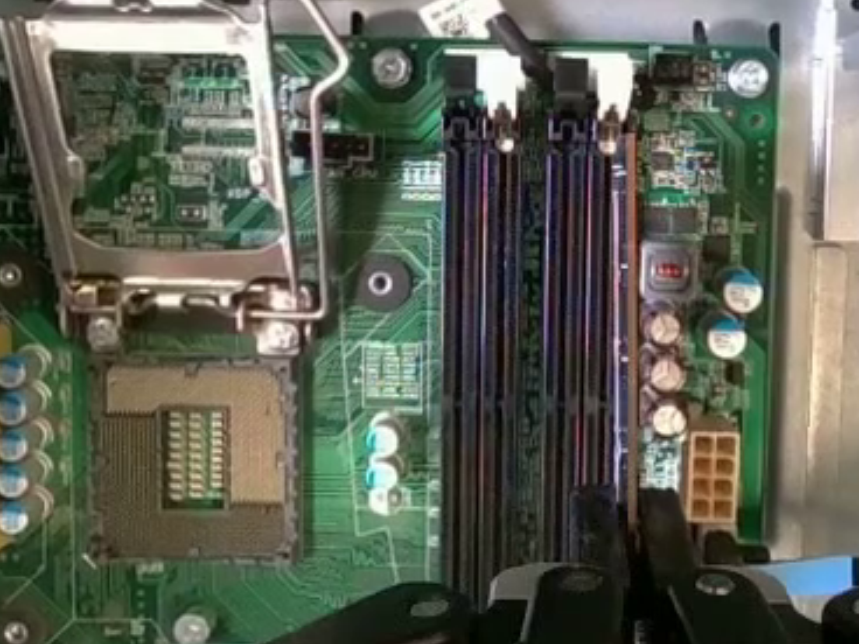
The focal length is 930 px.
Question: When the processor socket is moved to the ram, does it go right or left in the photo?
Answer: Right

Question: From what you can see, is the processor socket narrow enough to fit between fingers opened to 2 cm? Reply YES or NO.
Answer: NO

